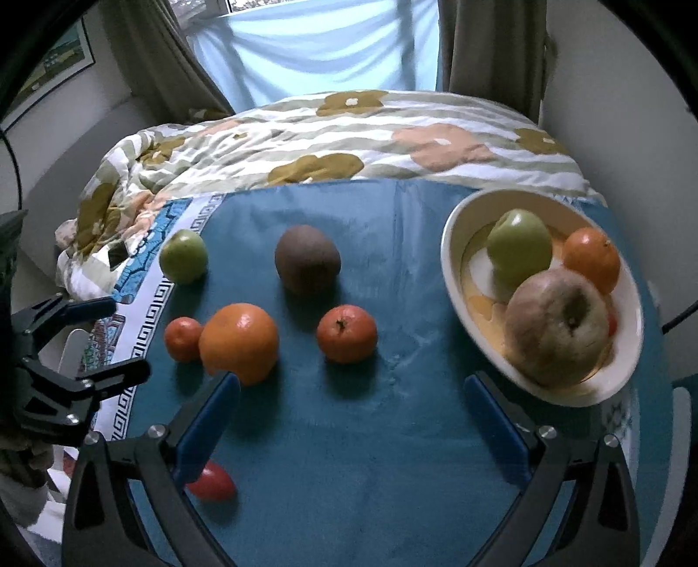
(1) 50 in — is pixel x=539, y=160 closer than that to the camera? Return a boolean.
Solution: True
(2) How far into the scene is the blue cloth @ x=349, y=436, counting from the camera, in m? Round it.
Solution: Approximately 0.15 m.
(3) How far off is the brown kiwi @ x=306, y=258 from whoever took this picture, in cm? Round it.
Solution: Approximately 19 cm.
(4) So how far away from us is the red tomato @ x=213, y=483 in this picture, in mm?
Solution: Approximately 122 mm.
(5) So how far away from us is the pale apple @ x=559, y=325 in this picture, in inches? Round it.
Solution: Approximately 4 in.
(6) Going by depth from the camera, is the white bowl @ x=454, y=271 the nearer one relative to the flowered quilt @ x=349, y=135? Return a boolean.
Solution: True
